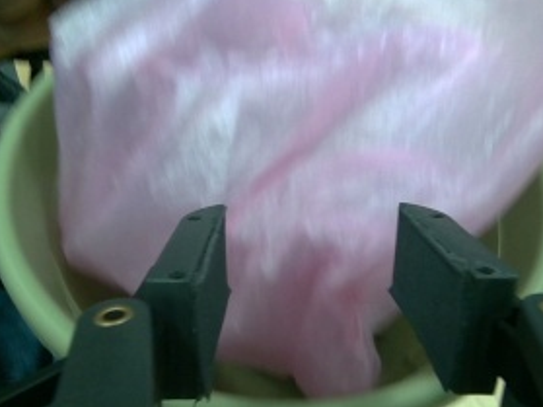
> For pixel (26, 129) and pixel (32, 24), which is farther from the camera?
Pixel (32, 24).
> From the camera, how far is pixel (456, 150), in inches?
6.4 inches.
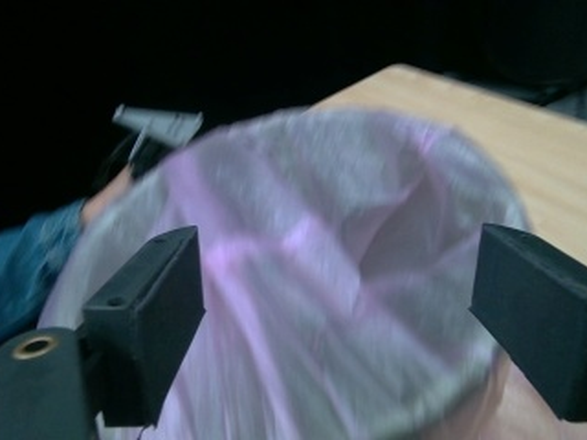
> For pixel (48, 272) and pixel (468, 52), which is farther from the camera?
Pixel (468, 52).
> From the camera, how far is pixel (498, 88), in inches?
65.1 inches.
